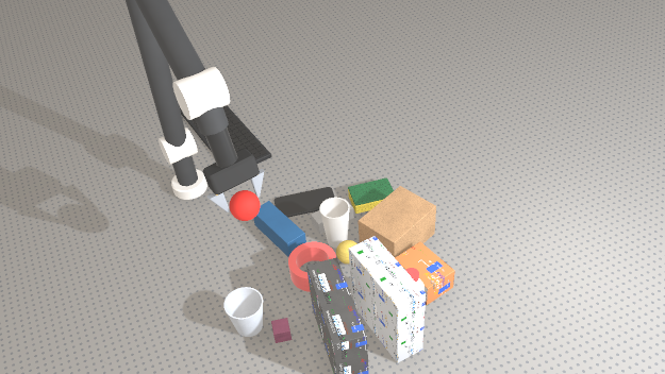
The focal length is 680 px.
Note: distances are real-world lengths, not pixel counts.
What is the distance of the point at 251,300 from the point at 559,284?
678 mm

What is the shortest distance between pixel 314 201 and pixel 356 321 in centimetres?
51.3

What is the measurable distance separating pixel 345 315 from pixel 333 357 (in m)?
0.087

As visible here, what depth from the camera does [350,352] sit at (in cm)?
128.4

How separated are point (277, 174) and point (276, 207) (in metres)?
0.189

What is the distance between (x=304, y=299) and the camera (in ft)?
5.001

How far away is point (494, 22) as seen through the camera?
90.69 inches

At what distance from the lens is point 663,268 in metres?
1.527

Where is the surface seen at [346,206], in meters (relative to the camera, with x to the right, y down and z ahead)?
(0.032, 0.047, 1.585)

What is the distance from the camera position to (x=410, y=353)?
1392 mm

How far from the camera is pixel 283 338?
4.707 feet

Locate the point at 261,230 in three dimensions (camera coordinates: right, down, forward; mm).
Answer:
(-178, 108, 1680)

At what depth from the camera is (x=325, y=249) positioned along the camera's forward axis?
61.64 inches

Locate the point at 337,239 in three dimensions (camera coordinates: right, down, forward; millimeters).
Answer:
(12, 125, 1603)

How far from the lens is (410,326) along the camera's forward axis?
1.325 meters

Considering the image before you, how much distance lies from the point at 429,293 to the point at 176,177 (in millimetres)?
757

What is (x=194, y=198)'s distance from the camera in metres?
1.781
